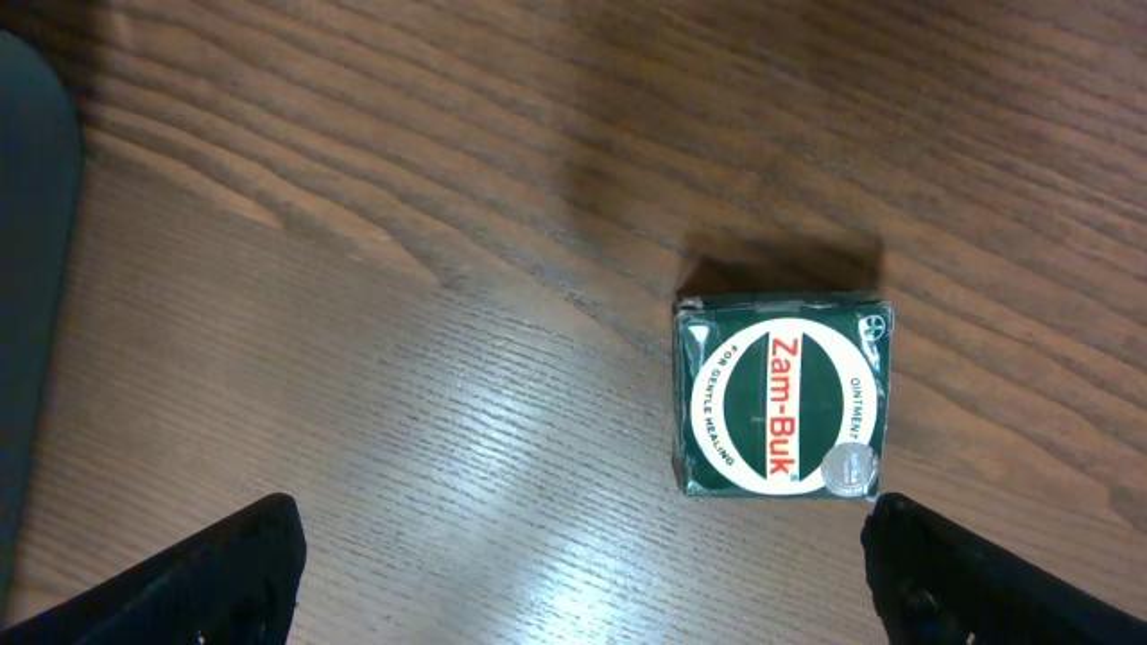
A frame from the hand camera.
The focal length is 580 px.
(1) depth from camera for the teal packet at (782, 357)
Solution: 17.4 cm
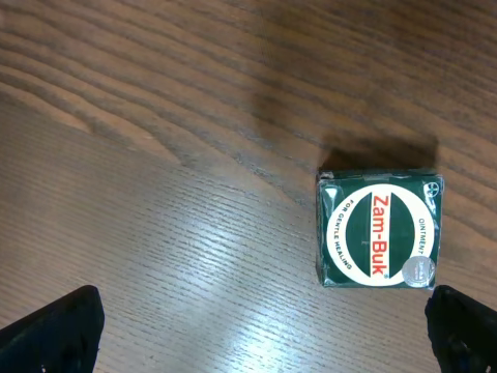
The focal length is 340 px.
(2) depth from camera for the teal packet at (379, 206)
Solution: 17.4 cm
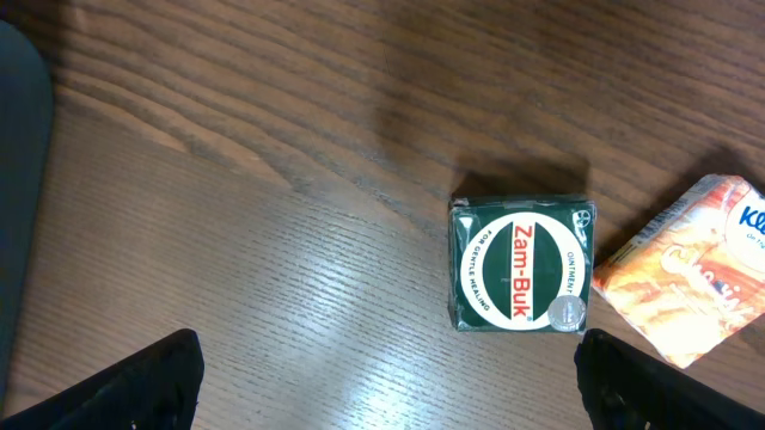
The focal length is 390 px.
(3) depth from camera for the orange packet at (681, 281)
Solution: 16.6 cm
